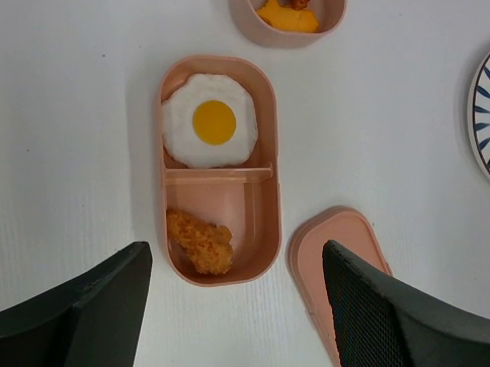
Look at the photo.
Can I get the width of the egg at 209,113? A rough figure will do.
0.09 meters.
